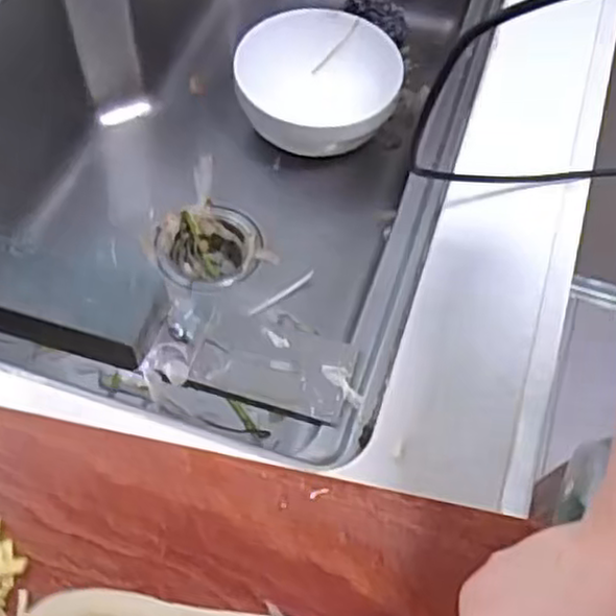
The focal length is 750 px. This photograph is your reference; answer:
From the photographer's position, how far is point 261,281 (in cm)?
76.8

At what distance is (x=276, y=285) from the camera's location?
76.3cm

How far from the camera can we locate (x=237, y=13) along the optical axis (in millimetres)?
1028

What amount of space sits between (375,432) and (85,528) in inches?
6.50

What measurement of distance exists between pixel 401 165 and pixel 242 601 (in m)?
0.622

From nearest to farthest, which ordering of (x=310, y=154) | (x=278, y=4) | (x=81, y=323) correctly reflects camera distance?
1. (x=81, y=323)
2. (x=310, y=154)
3. (x=278, y=4)

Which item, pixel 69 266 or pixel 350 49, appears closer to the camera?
pixel 69 266

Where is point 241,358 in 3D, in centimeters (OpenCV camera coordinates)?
(-4.2, 3.2, 46.8)

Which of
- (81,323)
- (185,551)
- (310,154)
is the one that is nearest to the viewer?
(185,551)

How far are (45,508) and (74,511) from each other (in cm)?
1.4

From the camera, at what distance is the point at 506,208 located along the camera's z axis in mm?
520

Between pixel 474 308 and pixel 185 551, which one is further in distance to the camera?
pixel 474 308

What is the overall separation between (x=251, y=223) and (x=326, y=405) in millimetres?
386

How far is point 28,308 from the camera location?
447 millimetres

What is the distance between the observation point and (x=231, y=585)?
338mm

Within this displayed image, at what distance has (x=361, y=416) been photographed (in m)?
0.440

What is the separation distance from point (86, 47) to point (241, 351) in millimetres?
483

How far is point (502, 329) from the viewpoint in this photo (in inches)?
18.12

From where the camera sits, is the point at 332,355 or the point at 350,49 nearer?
the point at 332,355

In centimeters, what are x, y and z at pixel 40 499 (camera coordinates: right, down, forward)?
(-13.1, 9.4, 35.5)

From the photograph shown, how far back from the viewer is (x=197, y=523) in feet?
1.156

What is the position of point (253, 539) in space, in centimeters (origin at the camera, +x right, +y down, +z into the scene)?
(-2.6, 11.1, 35.1)

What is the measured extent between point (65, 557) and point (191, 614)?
8.3 cm
